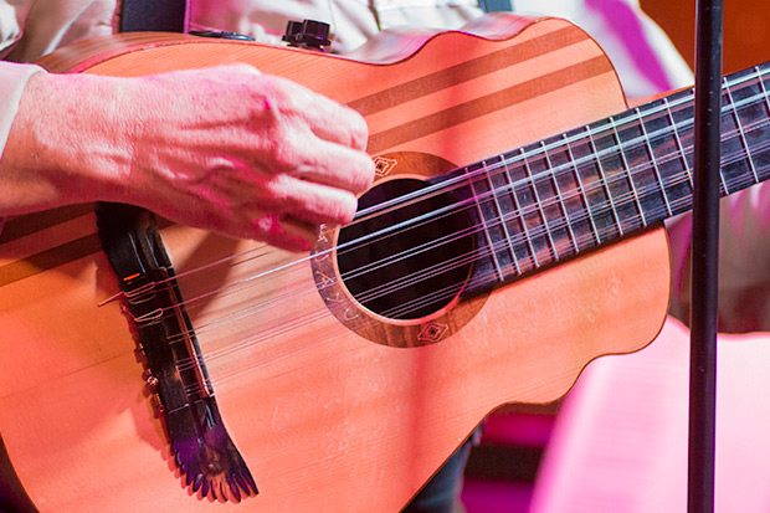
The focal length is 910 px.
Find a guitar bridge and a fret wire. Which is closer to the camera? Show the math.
Guitar bridge: pixel (172, 355), depth ≈ 42.5 cm
Fret wire: pixel (502, 219), depth ≈ 46.9 cm
Compare the depths: 42.5 < 46.9
Answer: guitar bridge
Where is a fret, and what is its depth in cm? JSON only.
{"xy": [482, 214], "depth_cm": 46.7}
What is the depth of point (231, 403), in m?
0.439
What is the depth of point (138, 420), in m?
0.425
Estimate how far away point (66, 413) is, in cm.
41.6
